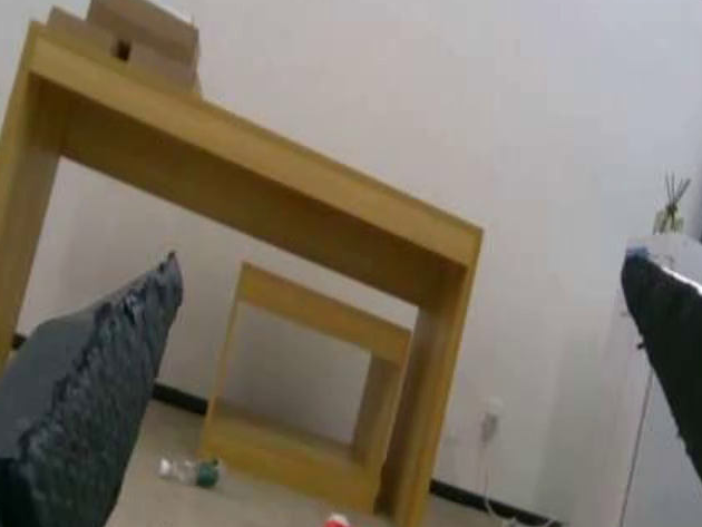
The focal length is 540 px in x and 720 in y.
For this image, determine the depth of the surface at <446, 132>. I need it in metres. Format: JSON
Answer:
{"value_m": 2.254}
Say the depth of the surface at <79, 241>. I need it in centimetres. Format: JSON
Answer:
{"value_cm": 197.5}
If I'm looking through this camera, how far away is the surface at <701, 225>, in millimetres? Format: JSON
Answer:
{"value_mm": 2527}
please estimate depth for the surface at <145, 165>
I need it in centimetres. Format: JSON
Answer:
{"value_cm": 174.1}
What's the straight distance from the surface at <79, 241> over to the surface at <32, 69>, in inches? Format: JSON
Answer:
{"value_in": 26.8}
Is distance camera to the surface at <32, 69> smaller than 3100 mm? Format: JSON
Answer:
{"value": true}
